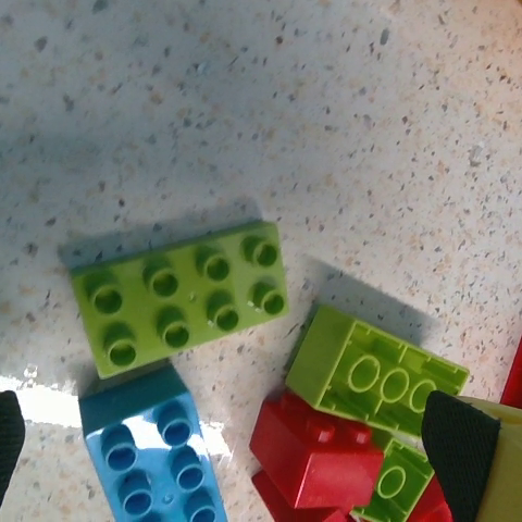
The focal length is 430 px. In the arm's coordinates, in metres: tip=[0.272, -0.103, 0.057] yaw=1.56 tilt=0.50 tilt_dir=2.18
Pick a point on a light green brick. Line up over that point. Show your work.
Light green brick: at (179, 299)
Where the gripper would land: (177, 357)
Gap right in the picture ≈ 0.002 m
Gap up in the picture ≈ 0.016 m
Picture right, in the arm's axes = (cos(yaw), sin(yaw)) = (cos(1.56), sin(1.56)) = (0.011, 1.000)
Picture up, in the arm's axes = (-sin(yaw), cos(yaw)) = (-1.000, 0.011)
Move = gap right × picture right + gap up × picture up = 0.002 × (0.011, 1.000) + 0.016 × (-1.000, 0.011) = (-0.016, 0.002) m
Target = tip + move = (0.272, -0.103) + (-0.016, 0.002) = (0.256, -0.101) m
Distance to move = √((-0.016)² + 0.002²) = 0.016 m
Lined up already (within 0.02 m)? 0.016 < 0.02, so yes
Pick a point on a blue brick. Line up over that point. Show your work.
Blue brick: at (158, 450)
Where the gripper would land: (177, 357)
Gap right in the picture ≈ -0.008 m
Gap up in the picture ≈ -0.025 m
Picture right, in the arm's axes = (cos(yaw), sin(yaw)) = (cos(1.56), sin(1.56)) = (0.011, 1.000)
Picture up, in the arm's axes = (-sin(yaw), cos(yaw)) = (-1.000, 0.011)
Move = gap right × picture right + gap up × picture up = -0.008 × (0.011, 1.000) + (-0.025) × (-1.000, 0.011) = (0.025, -0.008) m
Target = tip + move = (0.272, -0.103) + (0.025, -0.008) = (0.297, -0.111) m
Distance to move = √(0.025² + (-0.008)²) = 0.026 m
Lined up already (within 0.02 m)? 0.026 ≥ 0.02, so no
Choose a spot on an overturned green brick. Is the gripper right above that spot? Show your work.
Overturned green brick: at (375, 375)
Where the gripper would land: (177, 357)
Gap right in the picture ≈ 0.067 m
Gap up in the picture ≈ -0.014 m
Picture right, in the arm's axes = (cos(yaw), sin(yaw)) = (cos(1.56), sin(1.56)) = (0.011, 1.000)
Picture up, in the arm's axes = (-sin(yaw), cos(yaw)) = (-1.000, 0.011)
Move = gap right × picture right + gap up × picture up = 0.067 × (0.011, 1.000) + (-0.014) × (-1.000, 0.011) = (0.015, 0.067) m
Target = tip + move = (0.272, -0.103) + (0.015, 0.067) = (0.287, -0.036) m
Distance to move = √(0.015² + 0.067²) = 0.069 m
Lined up (within 0.02 m)? 0.069 ≥ 0.02, so no
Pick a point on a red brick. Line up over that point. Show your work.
Red brick: at (321, 458)
Where the gripper would land: (177, 357)
Gap right in the picture ≈ 0.039 m
Gap up in the picture ≈ -0.033 m
Picture right, in the arm's axes = (cos(yaw), sin(yaw)) = (cos(1.56), sin(1.56)) = (0.011, 1.000)
Picture up, in the arm's axes = (-sin(yaw), cos(yaw)) = (-1.000, 0.011)
Move = gap right × picture right + gap up × picture up = 0.039 × (0.011, 1.000) + (-0.033) × (-1.000, 0.011) = (0.033, 0.039) m
Target = tip + move = (0.272, -0.103) + (0.033, 0.039) = (0.305, -0.064) m
Distance to move = √(0.033² + 0.039²) = 0.051 m
Lined up already (within 0.02 m)? 0.051 ≥ 0.02, so no
